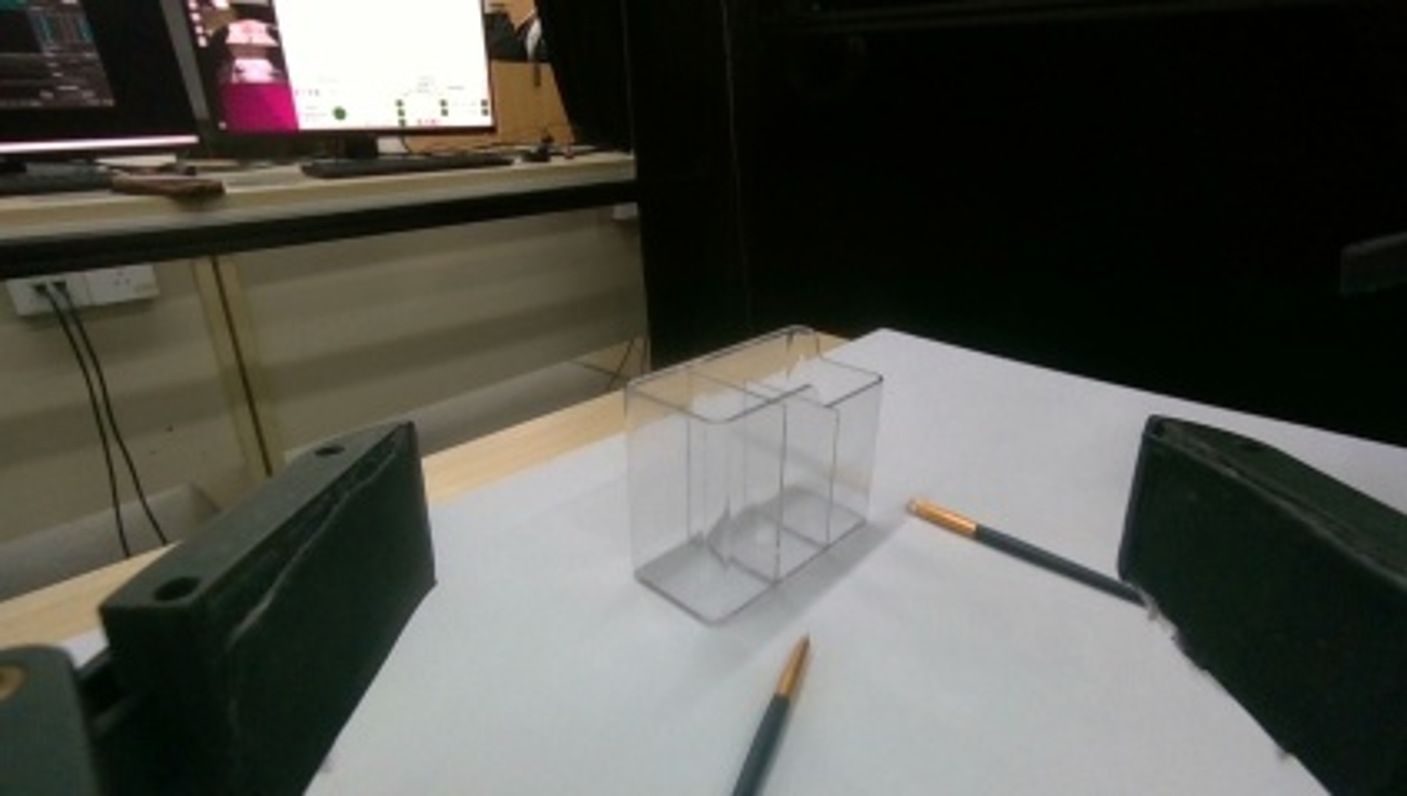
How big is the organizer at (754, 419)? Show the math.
Actual span ~ 13.1 cm
Edges: (754, 339), (754, 598)
Apparent span = 598 - 339 = 259 px
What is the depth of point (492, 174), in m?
1.433
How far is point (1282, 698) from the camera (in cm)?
6.8
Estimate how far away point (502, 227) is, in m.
1.617
